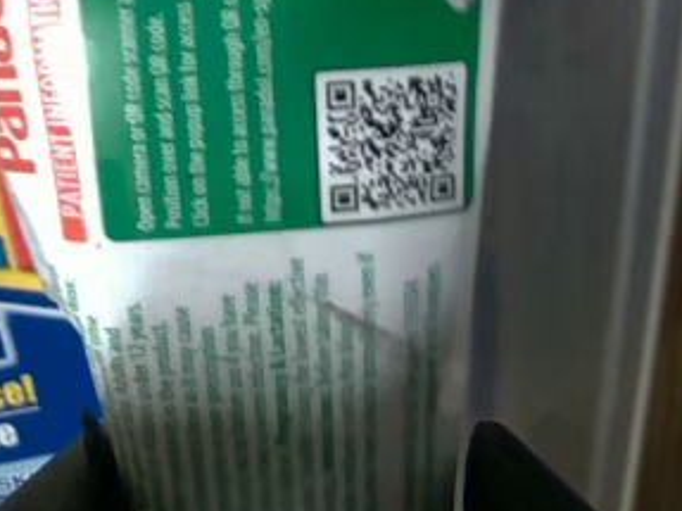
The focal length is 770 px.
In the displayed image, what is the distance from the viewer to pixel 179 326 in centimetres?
7.6

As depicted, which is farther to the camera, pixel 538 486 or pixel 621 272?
pixel 621 272

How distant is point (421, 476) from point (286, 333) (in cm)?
2.5

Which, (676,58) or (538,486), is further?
(676,58)

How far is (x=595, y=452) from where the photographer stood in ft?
0.742

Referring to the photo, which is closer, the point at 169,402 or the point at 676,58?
the point at 169,402

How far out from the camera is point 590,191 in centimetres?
18.6

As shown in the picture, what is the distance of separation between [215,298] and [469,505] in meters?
0.041

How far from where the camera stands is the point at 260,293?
0.075 metres

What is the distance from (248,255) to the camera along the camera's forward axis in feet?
0.242

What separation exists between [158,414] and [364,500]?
26 millimetres

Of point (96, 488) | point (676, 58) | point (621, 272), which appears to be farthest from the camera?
point (621, 272)

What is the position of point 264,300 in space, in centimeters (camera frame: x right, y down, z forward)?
(-0.8, 0.4, 7.6)

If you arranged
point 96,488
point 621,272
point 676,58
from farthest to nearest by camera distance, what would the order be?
point 621,272 > point 676,58 > point 96,488

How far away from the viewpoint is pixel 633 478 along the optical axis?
9.26 inches

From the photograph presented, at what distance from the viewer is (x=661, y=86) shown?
0.581 feet

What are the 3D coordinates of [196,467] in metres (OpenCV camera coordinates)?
(-0.016, 0.023, 0.085)

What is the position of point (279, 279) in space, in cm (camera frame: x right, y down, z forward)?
(-0.6, 0.2, 7.5)

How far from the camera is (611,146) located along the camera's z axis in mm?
181

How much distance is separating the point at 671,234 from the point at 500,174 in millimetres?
52

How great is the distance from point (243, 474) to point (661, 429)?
0.177m

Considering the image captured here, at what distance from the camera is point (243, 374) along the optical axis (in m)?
0.079

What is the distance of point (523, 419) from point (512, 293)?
1.61 inches
